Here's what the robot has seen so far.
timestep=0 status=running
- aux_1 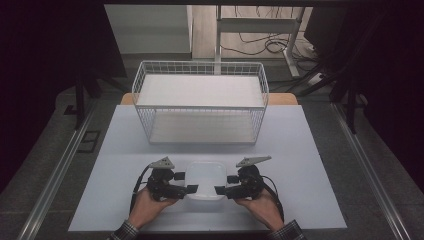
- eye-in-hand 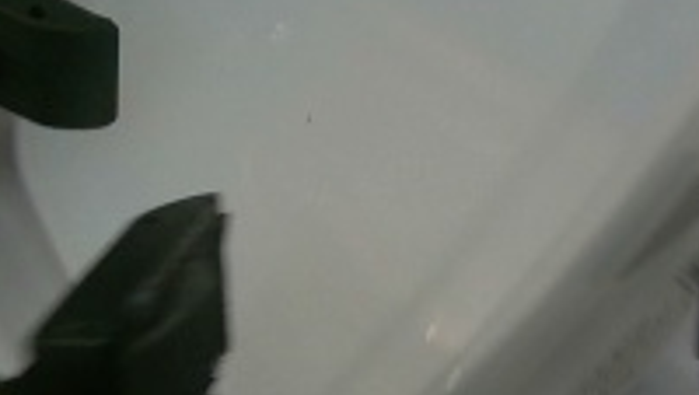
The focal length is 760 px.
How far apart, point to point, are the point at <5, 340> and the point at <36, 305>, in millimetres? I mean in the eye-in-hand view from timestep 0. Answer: 13
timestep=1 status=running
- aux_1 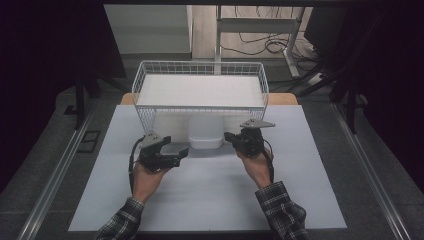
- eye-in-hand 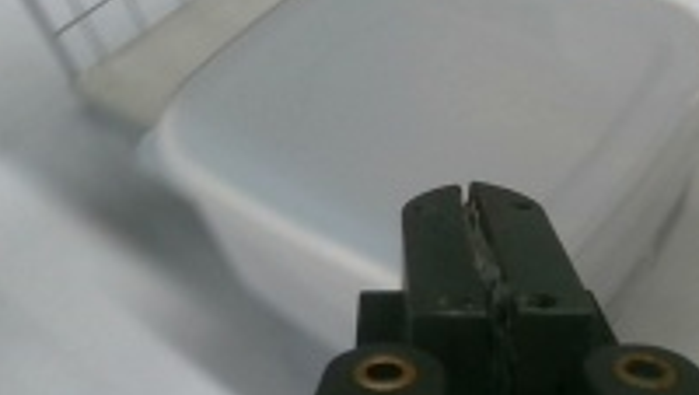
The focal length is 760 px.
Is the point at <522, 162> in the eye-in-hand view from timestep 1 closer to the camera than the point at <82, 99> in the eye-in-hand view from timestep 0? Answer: no
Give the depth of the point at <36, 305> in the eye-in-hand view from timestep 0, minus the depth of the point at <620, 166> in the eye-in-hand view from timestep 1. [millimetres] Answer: 62
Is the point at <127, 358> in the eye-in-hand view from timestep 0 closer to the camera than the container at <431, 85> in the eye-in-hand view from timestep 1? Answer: yes
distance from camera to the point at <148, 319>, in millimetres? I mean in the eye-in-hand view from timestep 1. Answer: 264
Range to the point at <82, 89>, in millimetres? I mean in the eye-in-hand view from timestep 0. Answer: 141
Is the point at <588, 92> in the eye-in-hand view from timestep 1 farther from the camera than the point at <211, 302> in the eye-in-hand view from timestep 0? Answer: yes
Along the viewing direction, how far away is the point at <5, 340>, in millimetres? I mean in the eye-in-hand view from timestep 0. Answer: 228
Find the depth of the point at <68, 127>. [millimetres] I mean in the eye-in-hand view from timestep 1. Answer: 352
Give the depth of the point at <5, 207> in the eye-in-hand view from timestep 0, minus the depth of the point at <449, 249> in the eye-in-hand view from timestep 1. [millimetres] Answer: 166
